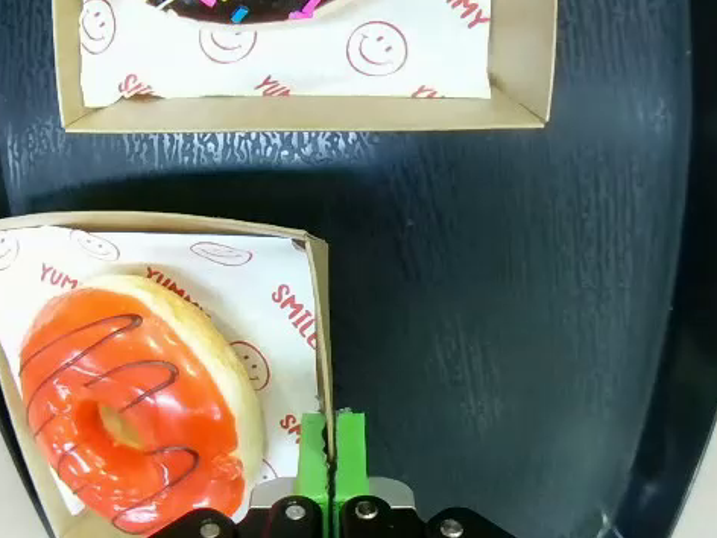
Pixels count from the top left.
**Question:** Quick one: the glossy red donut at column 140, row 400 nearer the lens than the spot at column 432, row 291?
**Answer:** Yes.

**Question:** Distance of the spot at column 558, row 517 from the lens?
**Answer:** 226 mm from the camera.

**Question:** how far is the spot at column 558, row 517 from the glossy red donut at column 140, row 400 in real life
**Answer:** About 193 mm.

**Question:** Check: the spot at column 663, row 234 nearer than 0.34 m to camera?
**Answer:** Yes.

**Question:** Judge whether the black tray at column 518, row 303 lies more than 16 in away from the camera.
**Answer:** No.

